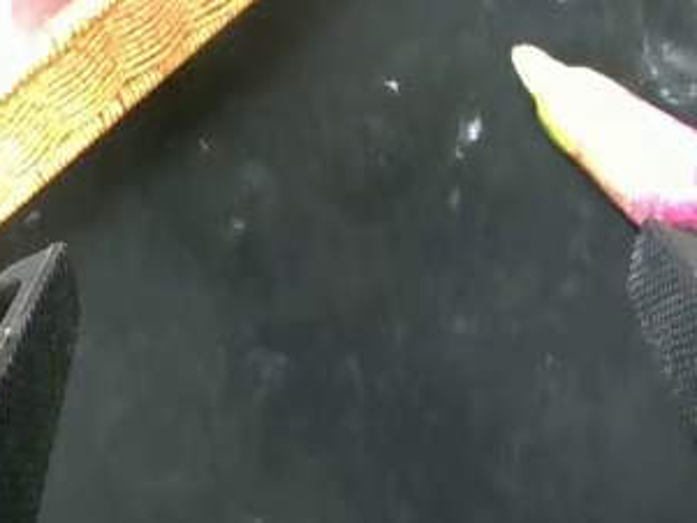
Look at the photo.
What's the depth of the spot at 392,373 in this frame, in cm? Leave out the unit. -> 26.9
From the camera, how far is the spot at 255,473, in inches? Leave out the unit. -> 10.2
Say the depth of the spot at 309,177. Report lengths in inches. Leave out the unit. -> 11.2
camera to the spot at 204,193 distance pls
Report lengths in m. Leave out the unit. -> 0.281
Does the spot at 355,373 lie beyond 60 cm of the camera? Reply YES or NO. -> NO
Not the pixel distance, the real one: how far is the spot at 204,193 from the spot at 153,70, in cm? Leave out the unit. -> 5.0
